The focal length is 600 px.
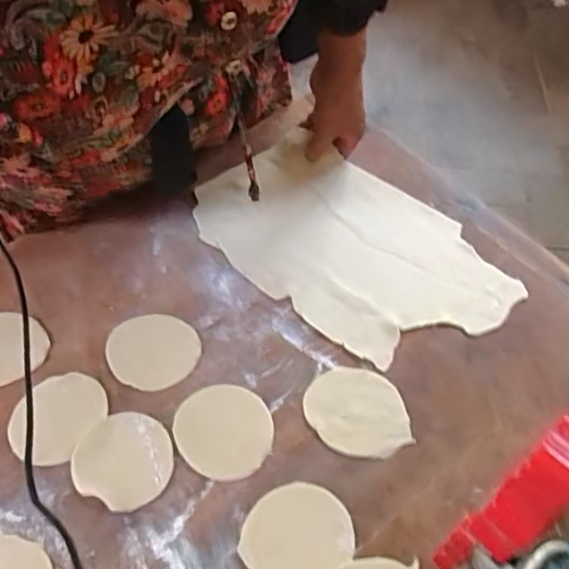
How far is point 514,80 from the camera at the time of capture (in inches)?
74.20

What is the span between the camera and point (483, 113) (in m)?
1.73

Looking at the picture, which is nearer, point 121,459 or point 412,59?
point 121,459

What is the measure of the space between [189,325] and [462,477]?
0.28 m

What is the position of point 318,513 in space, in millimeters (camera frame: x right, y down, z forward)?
(26, 179, 466)

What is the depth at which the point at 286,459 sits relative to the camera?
49.2 centimetres

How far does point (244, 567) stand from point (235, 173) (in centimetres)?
41.8

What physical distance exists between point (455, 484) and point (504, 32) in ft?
6.44

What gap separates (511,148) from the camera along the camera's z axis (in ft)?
5.37

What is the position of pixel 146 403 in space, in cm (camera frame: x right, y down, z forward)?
(-12.1, 10.5, 52.3)

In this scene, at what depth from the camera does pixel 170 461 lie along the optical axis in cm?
49.1

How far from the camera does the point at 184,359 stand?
545 millimetres

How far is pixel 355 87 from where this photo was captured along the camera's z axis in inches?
24.59

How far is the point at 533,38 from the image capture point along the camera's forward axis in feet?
6.53

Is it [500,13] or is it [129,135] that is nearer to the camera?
[129,135]

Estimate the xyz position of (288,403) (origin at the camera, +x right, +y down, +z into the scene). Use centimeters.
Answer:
(0.4, 10.4, 52.1)

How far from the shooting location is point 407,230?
0.65 m

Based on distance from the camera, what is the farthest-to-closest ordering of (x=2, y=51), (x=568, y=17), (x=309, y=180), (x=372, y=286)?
(x=568, y=17) → (x=309, y=180) → (x=372, y=286) → (x=2, y=51)

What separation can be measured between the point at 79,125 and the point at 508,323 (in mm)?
440

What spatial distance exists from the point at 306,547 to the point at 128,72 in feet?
1.16

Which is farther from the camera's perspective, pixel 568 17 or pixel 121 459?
pixel 568 17

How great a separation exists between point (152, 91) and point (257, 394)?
28.4 centimetres

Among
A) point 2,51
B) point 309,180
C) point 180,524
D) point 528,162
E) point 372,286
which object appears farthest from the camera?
point 528,162
